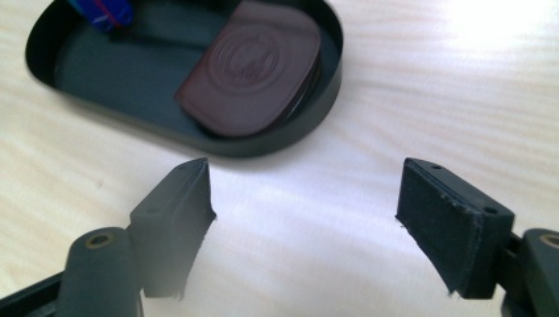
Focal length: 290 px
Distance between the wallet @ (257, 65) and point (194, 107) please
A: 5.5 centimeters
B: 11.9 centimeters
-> A
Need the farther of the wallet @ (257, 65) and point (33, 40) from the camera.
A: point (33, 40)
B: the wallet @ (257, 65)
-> A
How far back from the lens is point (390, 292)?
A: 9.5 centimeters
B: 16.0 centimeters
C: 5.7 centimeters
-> B
